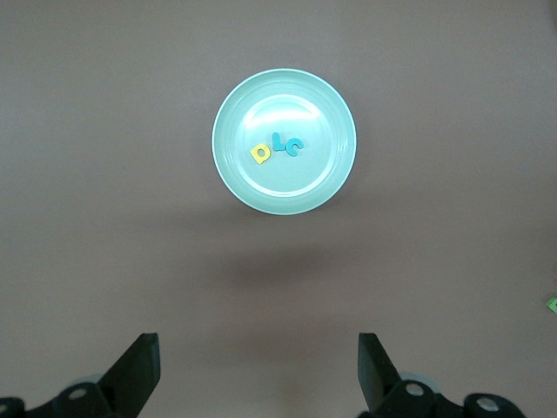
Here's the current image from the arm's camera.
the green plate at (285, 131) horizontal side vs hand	Right
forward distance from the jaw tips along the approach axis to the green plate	0.330 m
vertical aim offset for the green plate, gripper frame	0.150 m up
